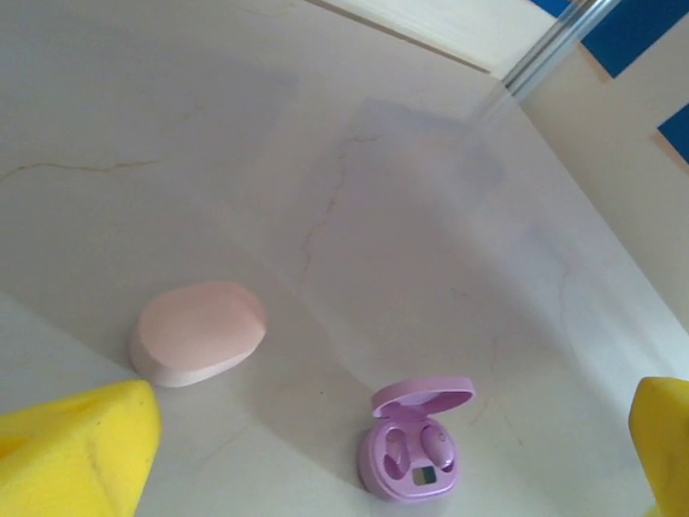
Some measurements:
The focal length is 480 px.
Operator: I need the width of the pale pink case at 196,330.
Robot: It measures about 42 mm.
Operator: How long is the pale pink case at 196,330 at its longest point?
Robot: Somewhere around 60 mm.
